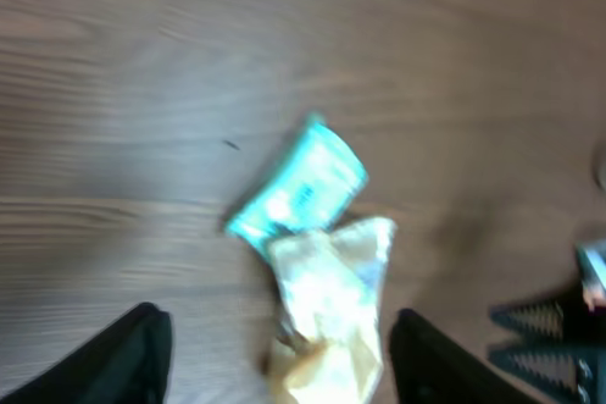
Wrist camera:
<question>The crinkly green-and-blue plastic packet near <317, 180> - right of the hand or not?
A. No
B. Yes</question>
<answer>B</answer>
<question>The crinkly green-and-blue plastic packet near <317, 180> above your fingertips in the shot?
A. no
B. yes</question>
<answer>B</answer>
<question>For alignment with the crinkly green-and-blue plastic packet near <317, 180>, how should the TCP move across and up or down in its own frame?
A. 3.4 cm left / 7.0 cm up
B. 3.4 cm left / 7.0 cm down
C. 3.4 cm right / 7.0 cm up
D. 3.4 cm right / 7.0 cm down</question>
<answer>D</answer>
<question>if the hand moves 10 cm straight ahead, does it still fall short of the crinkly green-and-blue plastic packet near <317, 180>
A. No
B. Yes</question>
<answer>B</answer>
